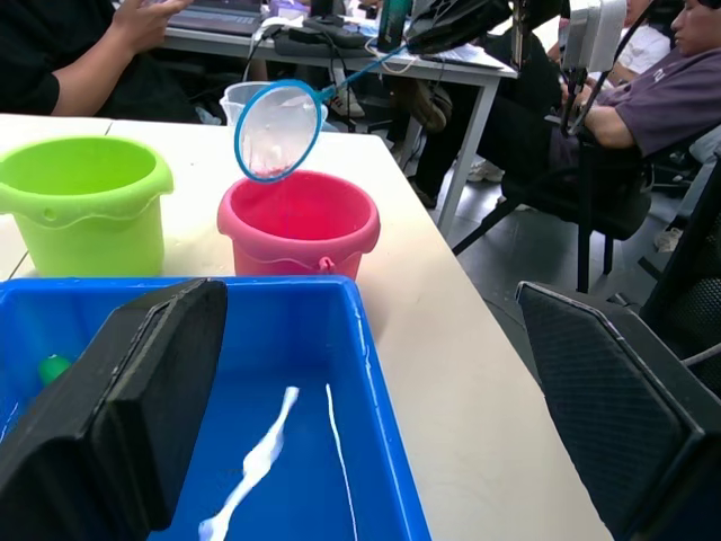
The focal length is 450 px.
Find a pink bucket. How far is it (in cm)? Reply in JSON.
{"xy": [309, 222], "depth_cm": 36.0}
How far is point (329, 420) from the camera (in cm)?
26.0
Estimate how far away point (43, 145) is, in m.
0.34
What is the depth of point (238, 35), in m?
0.97
